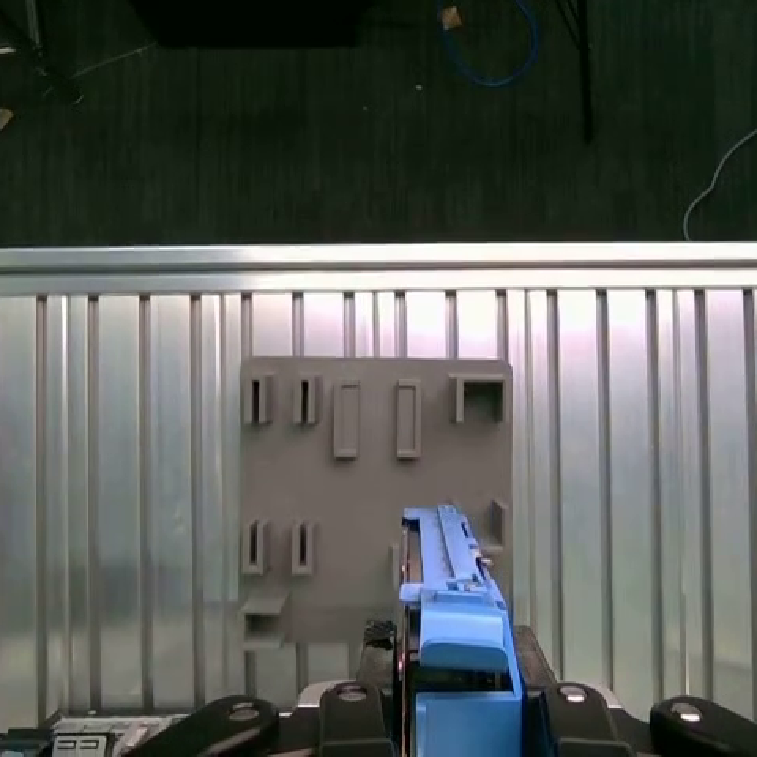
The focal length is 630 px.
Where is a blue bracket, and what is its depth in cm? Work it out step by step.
Location: (466, 630)
Edge pixels: (419, 636), (512, 627)
Size in the image = sqrt((512 - 419)^2 + (636 - 627)^2) = 93 px
Physical size ≈ 1.9 cm
Depth = focal length * physical size / size in the image = 630 * 1.9 / 93 = 12.9 cm
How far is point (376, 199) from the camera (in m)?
1.325
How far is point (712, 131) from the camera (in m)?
1.344
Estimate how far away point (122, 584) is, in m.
0.477
